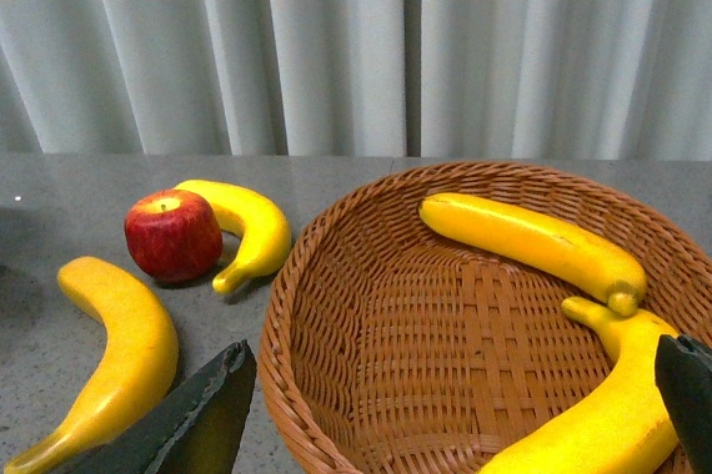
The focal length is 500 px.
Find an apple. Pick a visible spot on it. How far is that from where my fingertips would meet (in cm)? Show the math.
Where the fingertips would meet: pixel (439, 350), depth ≈ 10.0 cm
Apple: pixel (173, 233), depth ≈ 36.1 cm
Forward = object depth - fingertip depth = 36.1 - 10.0 = 26.1 cm
Right of the fingertips ≈ -17.4 cm
Down from the fingertips ≈ -2.6 cm
Distance = sqrt(forward^2 + right^2 + down^2) = sqrt(26.1^2 + (-17.4)^2 + (-2.6)^2) = 31.5 cm
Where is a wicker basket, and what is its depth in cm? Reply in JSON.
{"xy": [417, 351], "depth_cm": 30.8}
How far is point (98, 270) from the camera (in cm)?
35.0
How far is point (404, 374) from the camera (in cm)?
29.0
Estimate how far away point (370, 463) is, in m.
0.239
